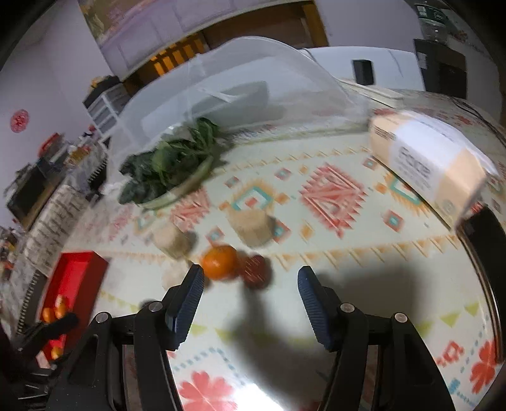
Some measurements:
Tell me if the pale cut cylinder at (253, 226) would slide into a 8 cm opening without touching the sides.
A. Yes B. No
A

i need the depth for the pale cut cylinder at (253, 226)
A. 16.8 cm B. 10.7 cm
A

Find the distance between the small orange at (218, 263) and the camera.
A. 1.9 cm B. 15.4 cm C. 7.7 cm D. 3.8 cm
B

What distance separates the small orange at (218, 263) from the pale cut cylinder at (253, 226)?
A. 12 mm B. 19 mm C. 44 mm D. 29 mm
C

